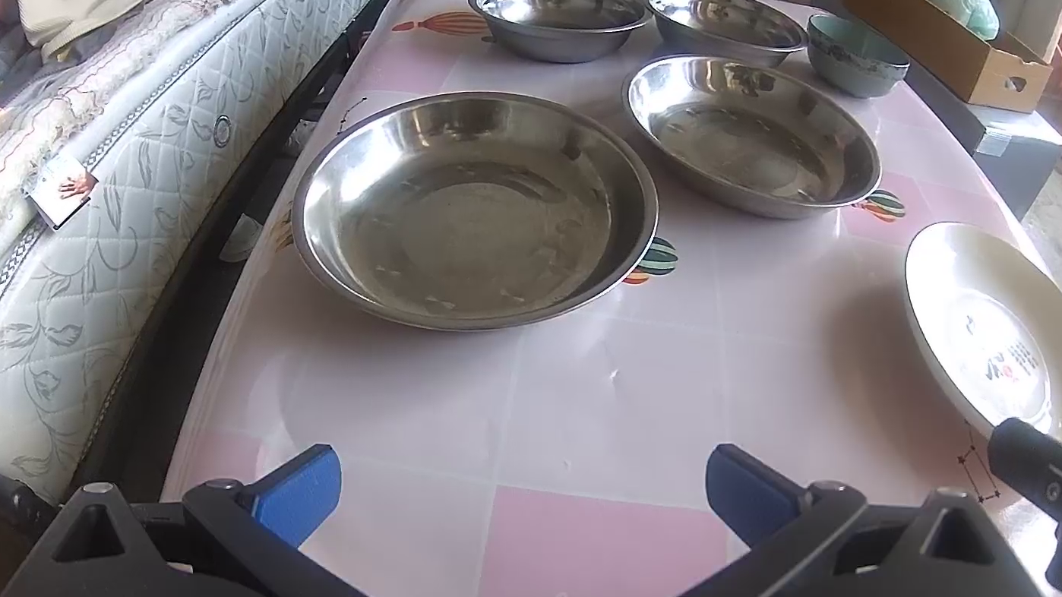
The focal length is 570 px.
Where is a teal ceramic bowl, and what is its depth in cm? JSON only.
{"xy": [849, 55], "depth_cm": 43.3}
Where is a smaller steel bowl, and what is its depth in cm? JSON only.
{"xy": [579, 34], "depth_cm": 43.3}
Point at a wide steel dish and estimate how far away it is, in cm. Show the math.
Location: (452, 212)
Endpoints: (293, 211), (656, 211)
Apparent size = 656 − 293 = 363 px
Physical size ≈ 19.6 cm
Distance from the camera = focal length × physical size ÷ apparent size = 570 × 19.6 ÷ 363 = 30.8 cm
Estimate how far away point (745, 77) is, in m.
0.41
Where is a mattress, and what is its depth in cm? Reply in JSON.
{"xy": [216, 78], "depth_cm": 60.5}
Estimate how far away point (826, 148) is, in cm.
38.7
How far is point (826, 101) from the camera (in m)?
0.39
